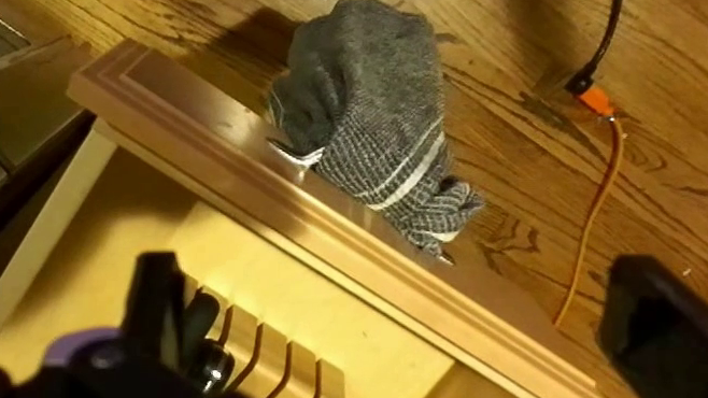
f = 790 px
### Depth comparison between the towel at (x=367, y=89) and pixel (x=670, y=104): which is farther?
pixel (x=670, y=104)

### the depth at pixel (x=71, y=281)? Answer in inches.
~17.8 in

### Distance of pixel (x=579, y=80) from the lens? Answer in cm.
~117.6 cm

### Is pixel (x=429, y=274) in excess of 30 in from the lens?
no

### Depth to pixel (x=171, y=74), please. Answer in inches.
~16.4 in

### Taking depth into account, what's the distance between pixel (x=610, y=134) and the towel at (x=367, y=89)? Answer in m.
~0.819 m

